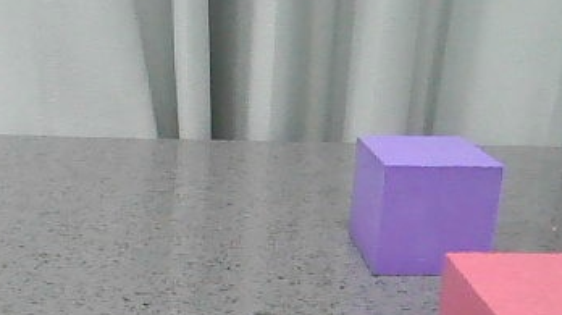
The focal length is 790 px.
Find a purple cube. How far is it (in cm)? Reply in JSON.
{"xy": [425, 191], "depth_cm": 39.7}
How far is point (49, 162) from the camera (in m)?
0.58
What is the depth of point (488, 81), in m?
0.68
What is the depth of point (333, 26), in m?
0.67
